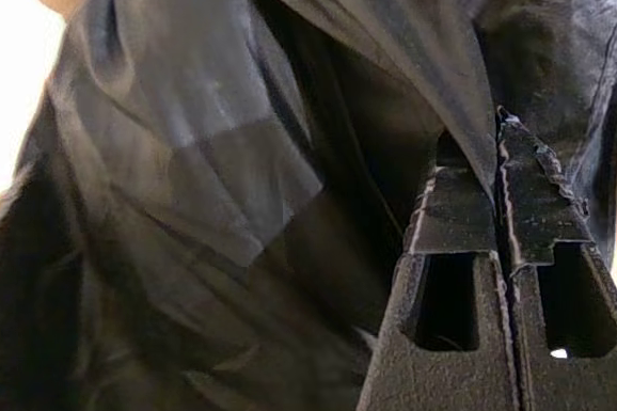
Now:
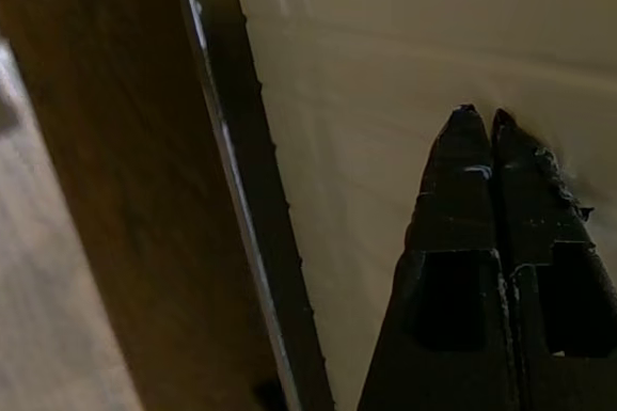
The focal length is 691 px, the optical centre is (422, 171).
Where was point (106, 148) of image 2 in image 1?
out of view
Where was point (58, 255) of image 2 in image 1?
out of view
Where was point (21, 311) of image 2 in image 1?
out of view
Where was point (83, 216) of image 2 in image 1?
out of view
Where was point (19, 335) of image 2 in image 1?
out of view
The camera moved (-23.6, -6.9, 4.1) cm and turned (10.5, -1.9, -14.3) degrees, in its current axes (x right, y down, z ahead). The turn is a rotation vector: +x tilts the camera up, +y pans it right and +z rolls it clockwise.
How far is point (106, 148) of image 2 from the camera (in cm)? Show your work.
In image 1: out of view, so can't triangulate
Estimated depth ≈ 45.4 cm
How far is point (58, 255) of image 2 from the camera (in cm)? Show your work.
In image 1: out of view, so can't triangulate
Estimated depth ≈ 44.9 cm
